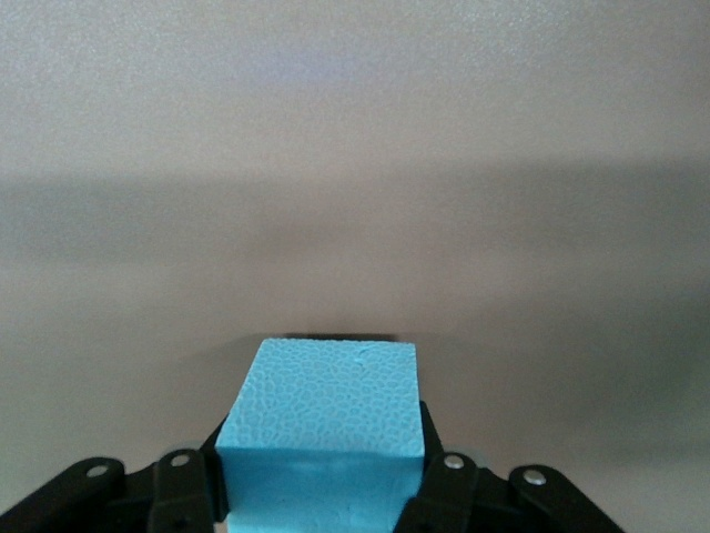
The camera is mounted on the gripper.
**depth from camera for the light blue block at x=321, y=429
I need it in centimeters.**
Estimated at 12.3 cm.

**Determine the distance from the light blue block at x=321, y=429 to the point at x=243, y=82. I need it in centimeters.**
That's roughly 11.2 cm.

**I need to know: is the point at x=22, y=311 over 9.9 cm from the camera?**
yep

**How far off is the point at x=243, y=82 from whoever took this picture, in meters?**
It's 0.140 m away.

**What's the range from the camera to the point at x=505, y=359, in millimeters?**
Depth: 178 mm.

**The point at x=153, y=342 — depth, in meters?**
It's roughly 0.174 m from the lens.

